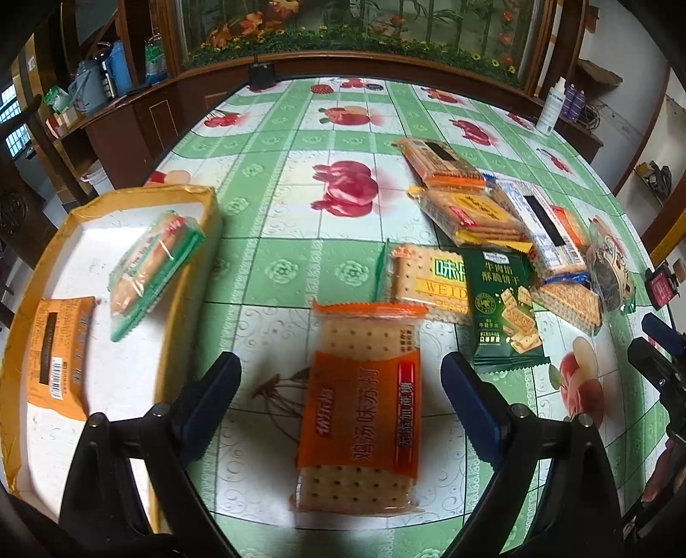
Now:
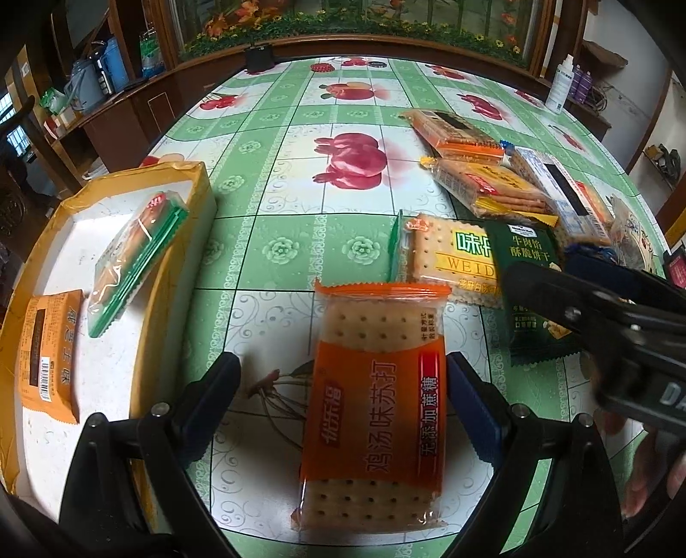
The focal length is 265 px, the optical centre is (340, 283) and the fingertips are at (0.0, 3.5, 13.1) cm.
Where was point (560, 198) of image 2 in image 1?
[538, 231]
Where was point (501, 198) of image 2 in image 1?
[479, 228]
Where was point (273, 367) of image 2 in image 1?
[275, 372]
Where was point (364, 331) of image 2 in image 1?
[352, 343]
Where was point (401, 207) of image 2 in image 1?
[388, 236]
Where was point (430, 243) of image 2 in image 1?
[412, 269]
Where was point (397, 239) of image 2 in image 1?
[383, 264]
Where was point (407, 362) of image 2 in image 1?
[388, 369]
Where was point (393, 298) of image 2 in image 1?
[378, 316]
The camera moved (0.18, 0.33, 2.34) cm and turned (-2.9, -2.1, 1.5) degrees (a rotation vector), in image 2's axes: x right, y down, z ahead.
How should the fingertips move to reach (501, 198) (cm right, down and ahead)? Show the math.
Match in image 1: (479, 228)
Lens distortion: too large to triangulate
Depth by eye ≈ 13.2 cm
Right of the camera ≈ 9.7 cm
Down from the camera ≈ -5.1 cm
Offset = (right, down, depth) − fingertips = (9.7, -5.1, 13.2) − (0.0, 3.5, 13.1) = (9.7, -8.6, 0.1) cm
Would closing now pinch that exact spot? no
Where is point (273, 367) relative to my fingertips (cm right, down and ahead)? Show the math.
Match in image 1: (275, 372)
Lens distortion: small
Without the rotation = (275, 372) rotated by (2.9, 2.1, -1.5) degrees = (288, 358)
Shift in x = 288 − 273 = 15 px
Pixels from centre = 288 − 340 = -52 px
Depth = (focal length × move right − pixels from centre × move ahead) ÷ shift = (265 × 0.18 − (-52) × 2.34) ÷ 15 = (47.7 − (-121.68)) ÷ 15 = 169.38 ÷ 15 = 11.3 cm
Right of the camera ≈ -3.0 cm
Down from the camera ≈ 3.8 cm
Offset = (right, down, depth) − fingertips = (-3.0, 3.8, 11.3) − (0.0, 3.5, 13.1) = (-3.0, 0.3, -1.8) cm
Would closing now pinch that exact spot? maybe
